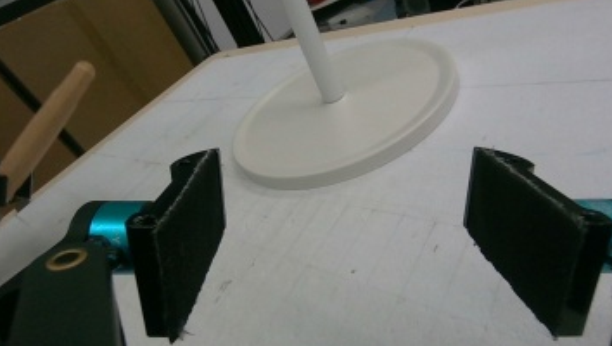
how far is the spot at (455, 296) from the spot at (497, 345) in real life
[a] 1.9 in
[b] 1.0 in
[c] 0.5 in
b
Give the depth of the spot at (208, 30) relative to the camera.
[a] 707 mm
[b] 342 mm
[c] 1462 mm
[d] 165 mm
c
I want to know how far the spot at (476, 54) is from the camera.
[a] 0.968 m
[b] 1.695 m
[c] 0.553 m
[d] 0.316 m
d
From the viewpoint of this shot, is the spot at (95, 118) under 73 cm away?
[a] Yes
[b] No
b
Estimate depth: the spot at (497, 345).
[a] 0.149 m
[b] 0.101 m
a
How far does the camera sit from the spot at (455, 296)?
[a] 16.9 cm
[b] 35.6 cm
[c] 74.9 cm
a
